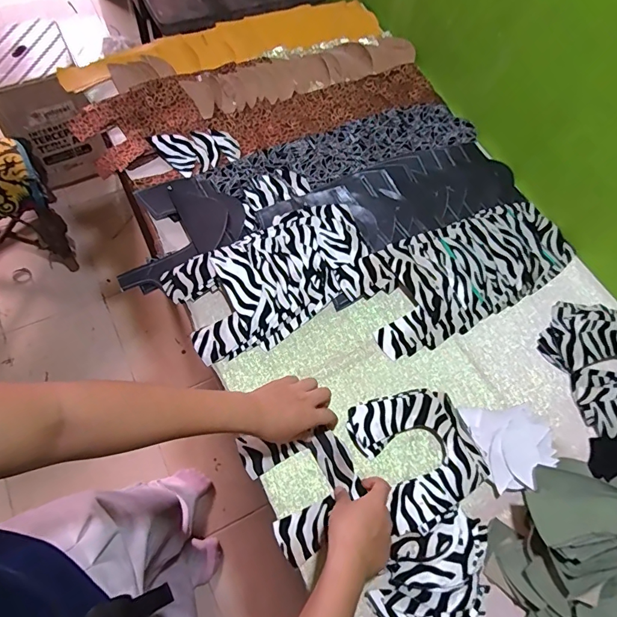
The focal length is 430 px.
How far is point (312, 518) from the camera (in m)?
0.523
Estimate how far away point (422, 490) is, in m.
0.532
